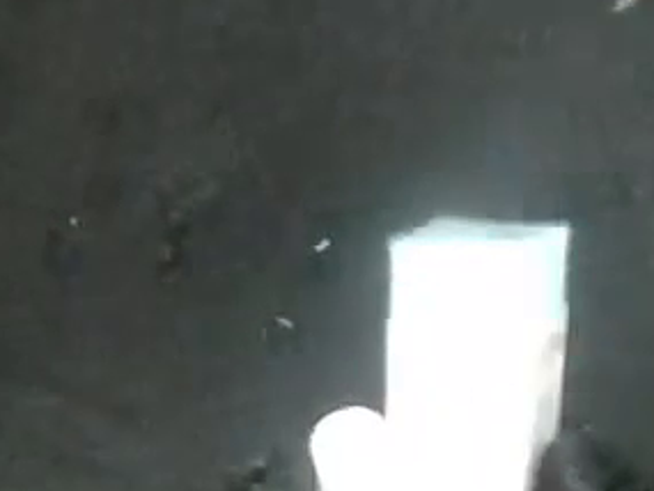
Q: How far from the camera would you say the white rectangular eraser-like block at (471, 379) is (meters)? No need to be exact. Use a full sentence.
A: From where the picture was taken, the white rectangular eraser-like block at (471, 379) is about 0.12 metres away.
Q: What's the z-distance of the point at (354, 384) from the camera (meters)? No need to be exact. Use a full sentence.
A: The z-distance from the camera to the point at (354, 384) is 0.13 metres.
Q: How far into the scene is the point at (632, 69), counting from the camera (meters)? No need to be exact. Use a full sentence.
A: The point at (632, 69) is at a depth of 0.12 metres.
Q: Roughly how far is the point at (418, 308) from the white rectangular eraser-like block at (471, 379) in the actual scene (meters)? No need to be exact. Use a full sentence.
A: Measured in 3D, the distance from the point at (418, 308) to the white rectangular eraser-like block at (471, 379) is 0.01 metres.
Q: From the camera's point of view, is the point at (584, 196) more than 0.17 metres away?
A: No.
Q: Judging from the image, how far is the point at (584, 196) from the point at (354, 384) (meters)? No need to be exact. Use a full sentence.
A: The distance from the point at (584, 196) to the point at (354, 384) is 0.04 metres.
